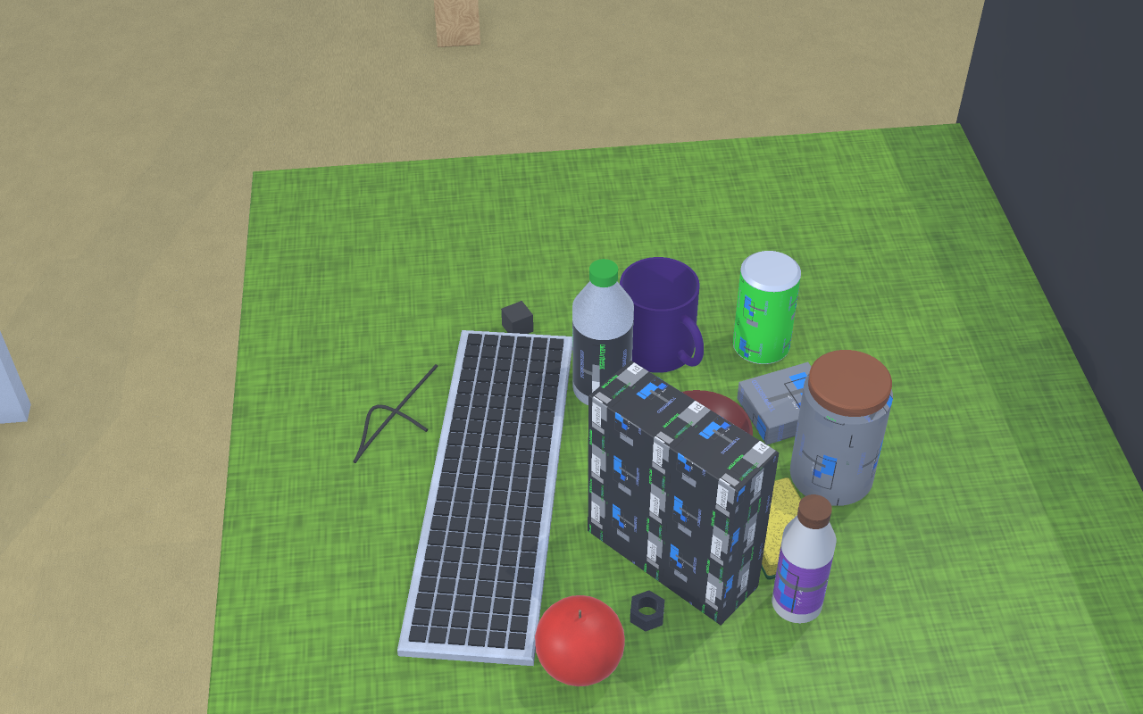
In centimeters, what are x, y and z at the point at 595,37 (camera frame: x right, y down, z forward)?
(6.1, -81.8, 359.8)

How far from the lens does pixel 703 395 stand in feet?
5.048

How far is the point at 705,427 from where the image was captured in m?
1.268

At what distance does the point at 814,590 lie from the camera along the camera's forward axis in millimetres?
1330

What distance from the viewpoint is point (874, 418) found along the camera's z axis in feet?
4.502

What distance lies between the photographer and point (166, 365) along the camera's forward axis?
2.793 m

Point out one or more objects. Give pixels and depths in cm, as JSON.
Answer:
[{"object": "can", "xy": [766, 306], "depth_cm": 154.1}, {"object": "mug", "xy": [665, 328], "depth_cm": 155.3}]

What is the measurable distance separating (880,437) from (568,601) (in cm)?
35.9

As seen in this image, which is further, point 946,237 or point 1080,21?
point 946,237

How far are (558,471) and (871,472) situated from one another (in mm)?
327

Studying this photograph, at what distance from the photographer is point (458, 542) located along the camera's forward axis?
141.6 centimetres

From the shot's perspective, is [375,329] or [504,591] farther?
[375,329]

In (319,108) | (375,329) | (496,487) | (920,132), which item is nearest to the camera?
(496,487)

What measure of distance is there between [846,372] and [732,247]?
15.74 inches

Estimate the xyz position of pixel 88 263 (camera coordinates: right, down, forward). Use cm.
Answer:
(-103.3, -20.0, 300.5)

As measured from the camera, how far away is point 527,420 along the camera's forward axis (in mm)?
1530

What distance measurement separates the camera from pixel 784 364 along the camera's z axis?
161.1 centimetres

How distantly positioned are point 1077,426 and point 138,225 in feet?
7.194
